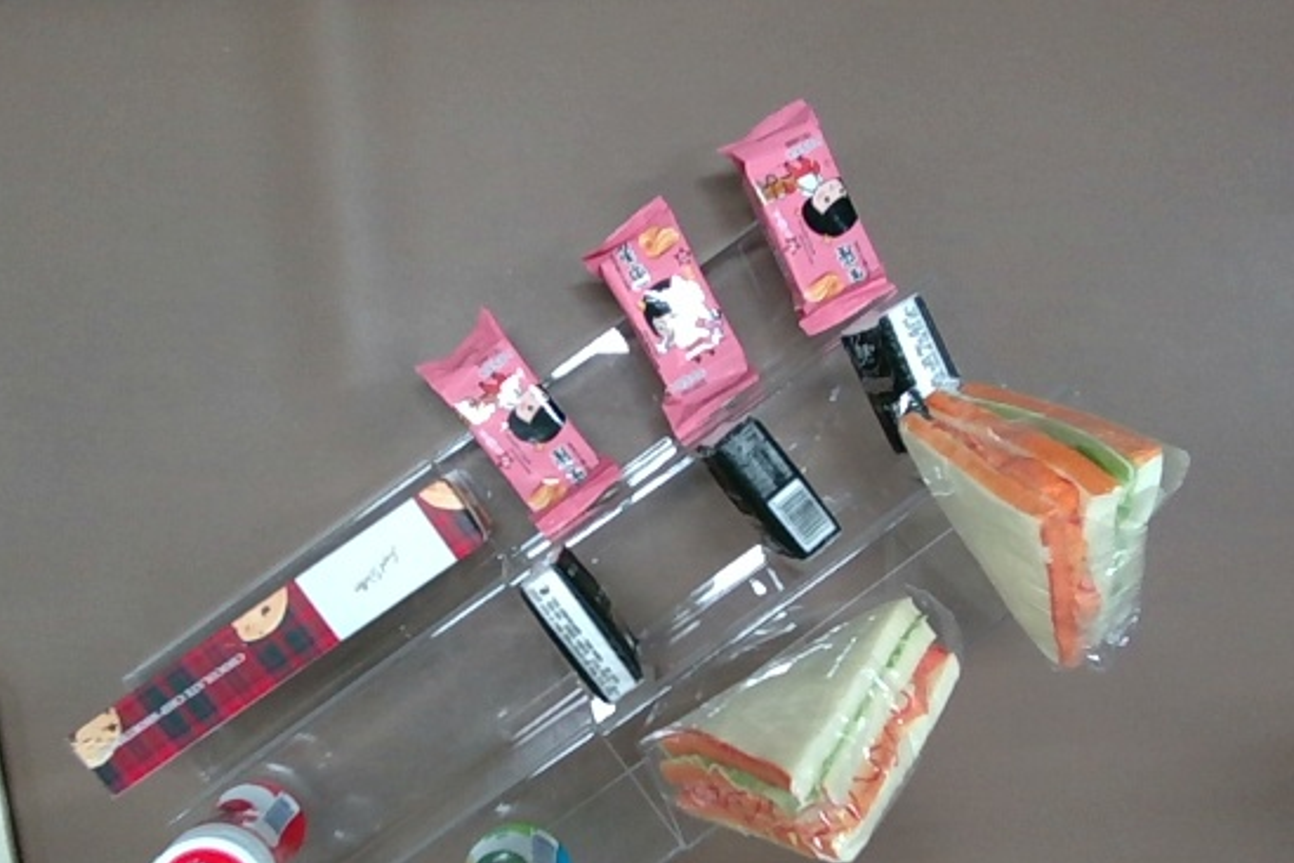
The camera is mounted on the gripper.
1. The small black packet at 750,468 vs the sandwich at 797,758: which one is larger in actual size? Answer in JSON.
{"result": "sandwich"}
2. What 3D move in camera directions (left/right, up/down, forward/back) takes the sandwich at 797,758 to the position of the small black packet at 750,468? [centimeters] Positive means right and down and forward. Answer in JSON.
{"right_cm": -0.3, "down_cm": -12.0, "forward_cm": 9.6}
